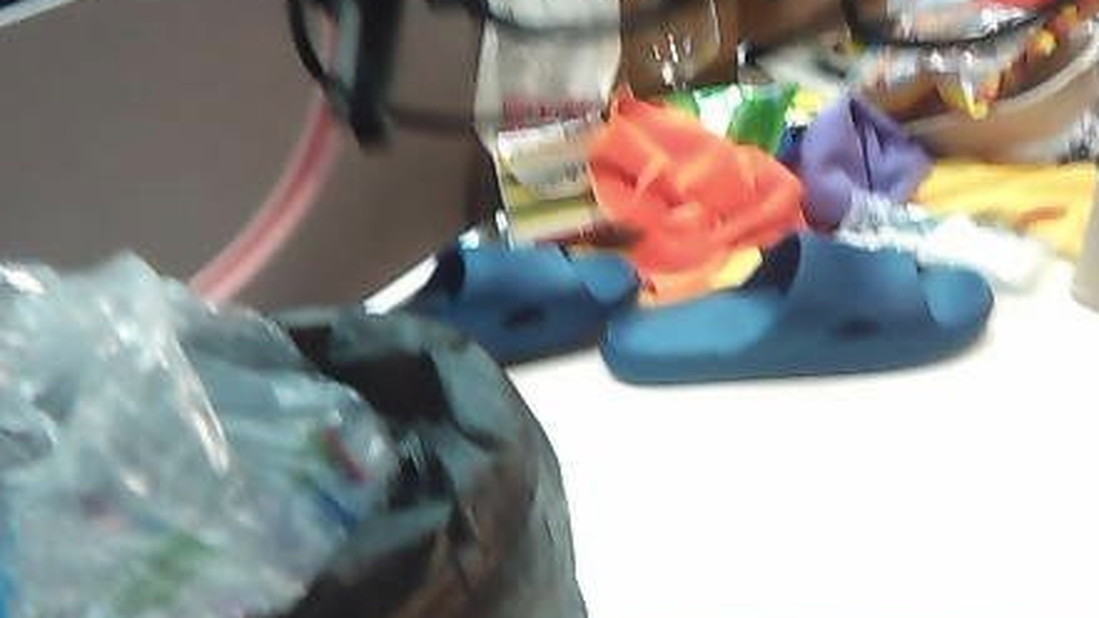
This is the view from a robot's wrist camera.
distance from camera to the dark blue slipper at pixel <828, 305> ... 79.9 centimetres
width of the dark blue slipper at pixel <828, 305> in scene ... 10.1 centimetres
the dark blue slipper at pixel <828, 305> length estimate ... 25.8 centimetres
